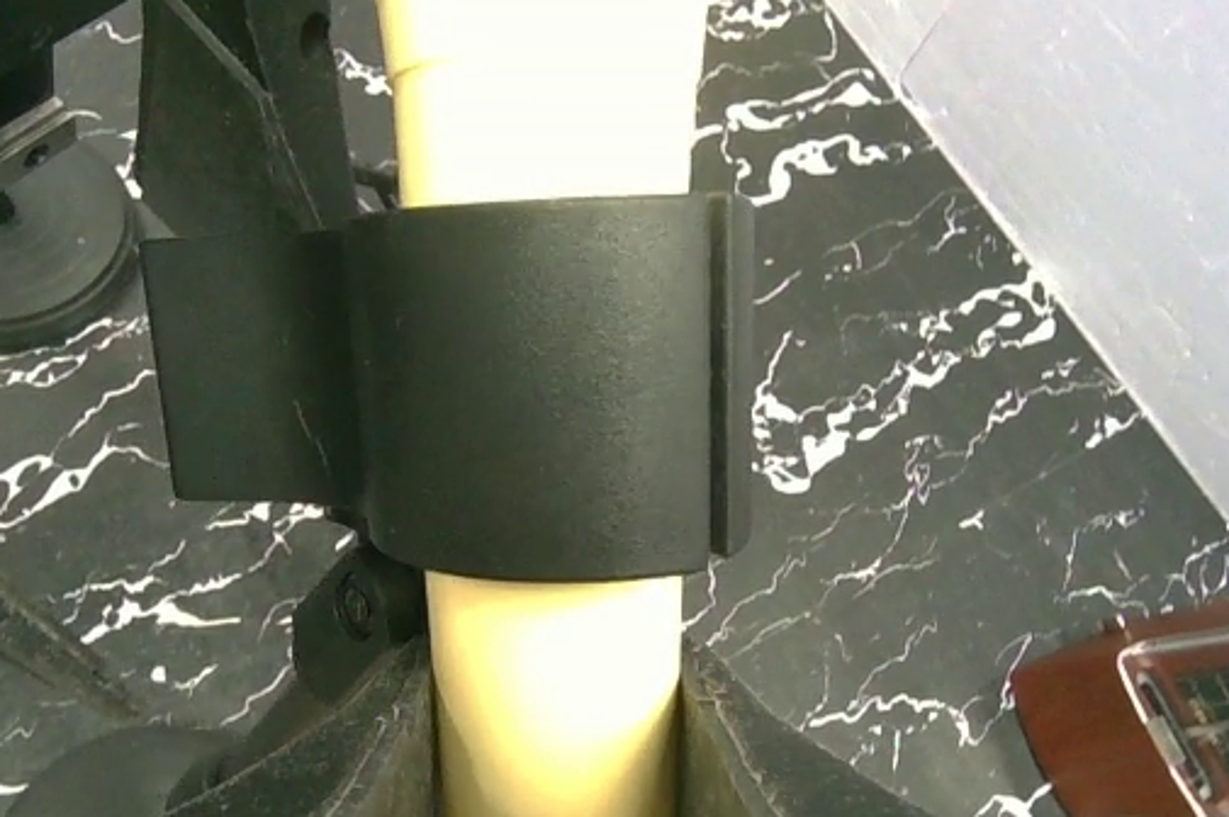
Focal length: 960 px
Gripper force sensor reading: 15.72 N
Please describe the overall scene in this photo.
A close-up view shows a pale yellow, tube-like object with a black band or clip around it, among dark gripper parts. Behind it is a dark surface, with a flat silvery-grey object at the upper right. A reddish-brown object with a clear window is partly visible at the lower right.
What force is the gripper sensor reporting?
The gripper force sensor reports 15.72 N.
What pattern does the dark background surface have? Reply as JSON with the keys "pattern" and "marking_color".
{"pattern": "marble-like veins", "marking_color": "white"}
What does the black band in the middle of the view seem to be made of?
Matte black plastic
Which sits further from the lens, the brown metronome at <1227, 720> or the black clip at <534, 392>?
brown metronome
